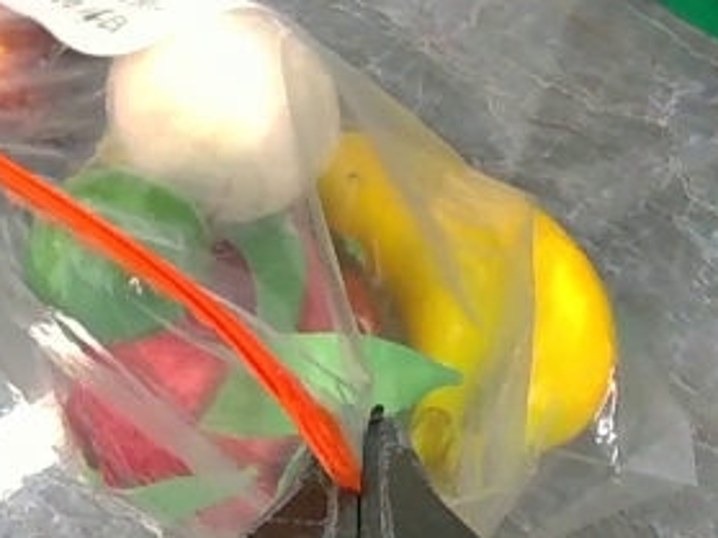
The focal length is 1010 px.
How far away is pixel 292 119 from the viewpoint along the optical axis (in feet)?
0.670

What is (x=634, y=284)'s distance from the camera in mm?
383

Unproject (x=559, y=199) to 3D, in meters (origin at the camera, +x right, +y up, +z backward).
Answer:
(0.079, 0.027, -0.394)

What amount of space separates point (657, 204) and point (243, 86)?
0.240 meters

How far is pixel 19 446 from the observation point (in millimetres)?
350

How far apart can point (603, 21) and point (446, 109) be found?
8.1 centimetres

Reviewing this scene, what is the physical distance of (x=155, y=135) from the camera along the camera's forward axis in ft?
0.666

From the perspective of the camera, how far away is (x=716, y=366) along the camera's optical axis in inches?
14.69

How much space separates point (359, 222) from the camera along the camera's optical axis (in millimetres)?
223

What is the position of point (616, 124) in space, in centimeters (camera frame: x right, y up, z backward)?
(10.4, 5.8, -40.8)

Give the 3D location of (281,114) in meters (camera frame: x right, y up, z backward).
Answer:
(-0.015, 0.031, -0.203)

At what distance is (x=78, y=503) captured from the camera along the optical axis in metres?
0.345

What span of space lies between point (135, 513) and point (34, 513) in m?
0.034

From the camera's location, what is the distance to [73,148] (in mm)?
206

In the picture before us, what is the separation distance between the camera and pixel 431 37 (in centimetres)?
41.8

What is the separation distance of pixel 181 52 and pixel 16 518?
0.204m
